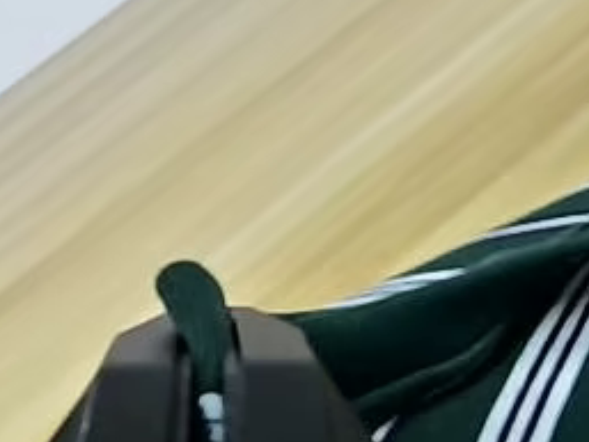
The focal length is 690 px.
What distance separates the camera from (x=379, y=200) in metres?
0.289

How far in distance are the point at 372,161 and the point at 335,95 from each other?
81 millimetres

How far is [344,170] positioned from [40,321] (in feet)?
0.544

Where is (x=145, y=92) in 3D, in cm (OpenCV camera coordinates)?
(-11.9, -10.2, 54.6)

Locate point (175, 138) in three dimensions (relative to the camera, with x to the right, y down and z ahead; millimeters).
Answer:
(-77, -53, 442)

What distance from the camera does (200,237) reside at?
326mm

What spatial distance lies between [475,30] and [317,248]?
15.7 centimetres

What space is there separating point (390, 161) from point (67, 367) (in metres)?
0.166

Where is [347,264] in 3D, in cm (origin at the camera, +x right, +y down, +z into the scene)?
(1.9, 1.7, 26.5)

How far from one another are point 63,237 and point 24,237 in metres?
0.046

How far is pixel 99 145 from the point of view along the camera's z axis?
1.642 feet

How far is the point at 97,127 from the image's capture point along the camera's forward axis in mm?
537

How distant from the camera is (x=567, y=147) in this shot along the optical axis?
26.6cm

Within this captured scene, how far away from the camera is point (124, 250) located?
0.351 m

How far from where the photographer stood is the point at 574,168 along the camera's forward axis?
0.255 meters

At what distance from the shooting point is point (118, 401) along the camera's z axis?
6.9cm

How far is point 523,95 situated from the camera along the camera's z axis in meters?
0.305

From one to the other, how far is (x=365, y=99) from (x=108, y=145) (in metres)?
0.214
